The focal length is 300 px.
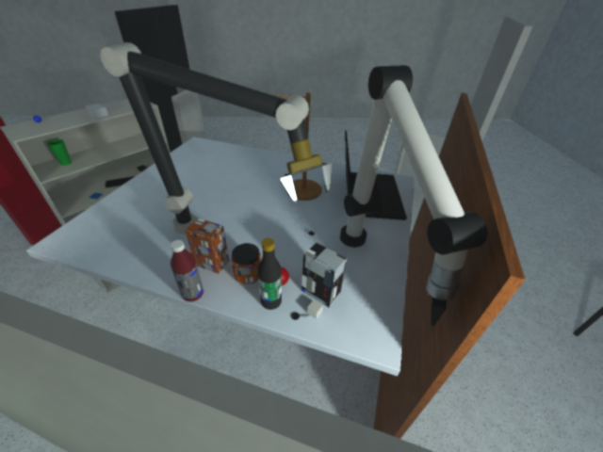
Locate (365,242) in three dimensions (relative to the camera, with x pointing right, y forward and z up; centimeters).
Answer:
(22.2, 105.7, -5.8)

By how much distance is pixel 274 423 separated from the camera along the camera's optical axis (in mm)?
177

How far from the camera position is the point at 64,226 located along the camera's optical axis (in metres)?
1.082

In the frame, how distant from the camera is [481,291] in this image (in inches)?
21.42

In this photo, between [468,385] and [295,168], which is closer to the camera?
[295,168]

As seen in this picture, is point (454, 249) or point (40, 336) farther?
point (454, 249)

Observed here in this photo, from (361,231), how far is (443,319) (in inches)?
15.40

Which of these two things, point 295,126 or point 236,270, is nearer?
point 295,126

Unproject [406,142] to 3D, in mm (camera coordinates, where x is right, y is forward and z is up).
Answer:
(224, 643, 177)

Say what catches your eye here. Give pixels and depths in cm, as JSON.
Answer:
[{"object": "box", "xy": [322, 274], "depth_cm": 79.0}, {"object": "jar", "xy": [246, 263], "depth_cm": 84.8}, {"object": "bottle", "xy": [186, 272], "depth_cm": 78.0}]

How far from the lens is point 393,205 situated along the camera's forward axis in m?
1.222

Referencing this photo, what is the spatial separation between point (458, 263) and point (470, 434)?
125.0 centimetres

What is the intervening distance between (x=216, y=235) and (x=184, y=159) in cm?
78.8

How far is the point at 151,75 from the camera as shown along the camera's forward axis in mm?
752

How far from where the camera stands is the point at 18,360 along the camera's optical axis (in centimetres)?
29.4

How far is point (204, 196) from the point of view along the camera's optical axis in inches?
49.26

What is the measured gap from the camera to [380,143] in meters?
0.797

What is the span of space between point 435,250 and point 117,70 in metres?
0.850
